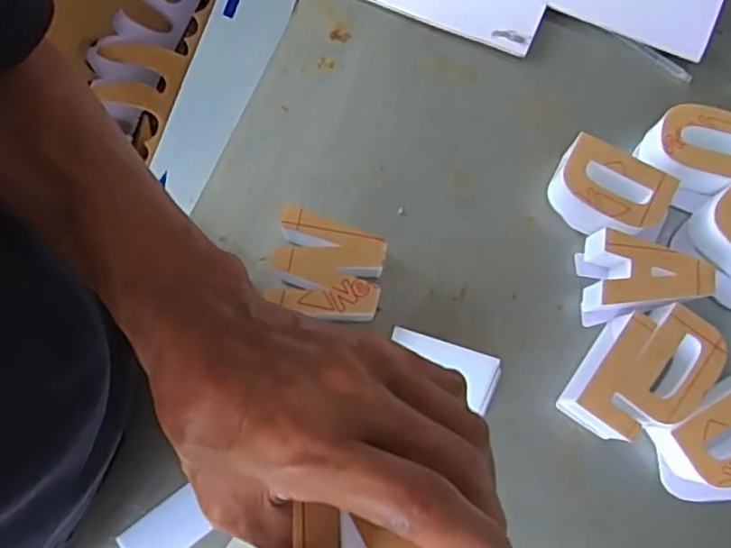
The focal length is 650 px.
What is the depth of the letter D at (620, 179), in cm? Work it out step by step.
Edges: (557, 166), (664, 220)
True span: about 9.4 cm
Span in pixels = sqrt((664 - 557)^2 + (220 - 166)^2) = 120 px
Depth = focal length * true span / span in pixels = 650 * 9.4 / 120 = 50.9 cm
